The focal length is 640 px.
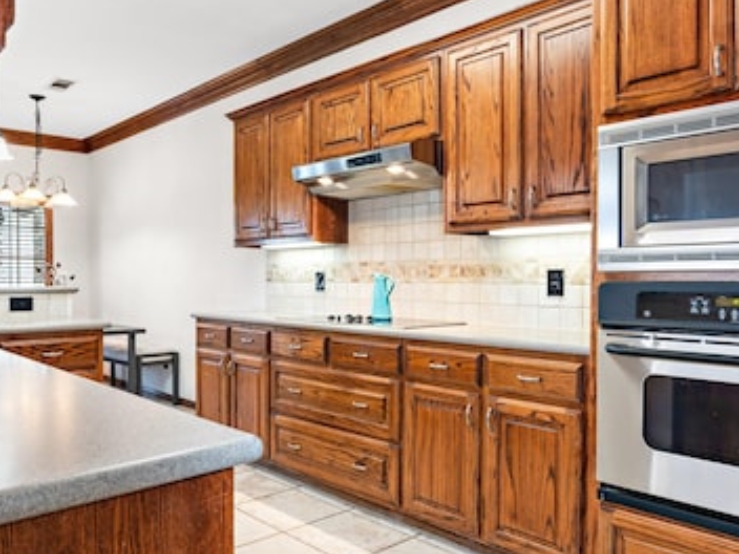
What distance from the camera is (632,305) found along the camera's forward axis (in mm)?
2263

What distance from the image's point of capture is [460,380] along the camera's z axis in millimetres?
2747

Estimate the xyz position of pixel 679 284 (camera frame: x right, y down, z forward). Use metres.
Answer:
(0.97, 0.03, 2.18)

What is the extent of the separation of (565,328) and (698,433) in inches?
37.6

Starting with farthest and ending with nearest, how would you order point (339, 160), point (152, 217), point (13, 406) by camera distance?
1. point (152, 217)
2. point (339, 160)
3. point (13, 406)

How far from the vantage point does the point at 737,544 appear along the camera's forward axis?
2050 mm

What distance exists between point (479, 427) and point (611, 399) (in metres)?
0.57

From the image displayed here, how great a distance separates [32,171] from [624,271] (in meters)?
6.00

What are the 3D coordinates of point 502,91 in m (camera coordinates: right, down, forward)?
(0.57, -0.82, 2.92)

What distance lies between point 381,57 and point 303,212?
38.4 inches

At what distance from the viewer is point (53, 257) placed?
649cm

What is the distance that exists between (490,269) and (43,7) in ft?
9.34

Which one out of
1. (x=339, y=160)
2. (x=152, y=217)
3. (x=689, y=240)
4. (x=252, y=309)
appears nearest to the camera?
(x=689, y=240)

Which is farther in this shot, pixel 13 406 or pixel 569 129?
pixel 569 129

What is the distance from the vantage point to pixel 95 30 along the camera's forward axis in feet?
12.4

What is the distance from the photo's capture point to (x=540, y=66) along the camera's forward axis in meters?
2.80

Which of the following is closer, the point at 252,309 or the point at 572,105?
the point at 572,105

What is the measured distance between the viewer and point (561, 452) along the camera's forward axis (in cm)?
246

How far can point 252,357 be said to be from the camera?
3.72m

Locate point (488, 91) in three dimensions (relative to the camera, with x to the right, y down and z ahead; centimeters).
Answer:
(51, -83, 297)

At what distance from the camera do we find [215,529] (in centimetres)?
91

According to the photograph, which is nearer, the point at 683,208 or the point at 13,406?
the point at 13,406

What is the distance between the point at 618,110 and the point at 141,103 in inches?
170
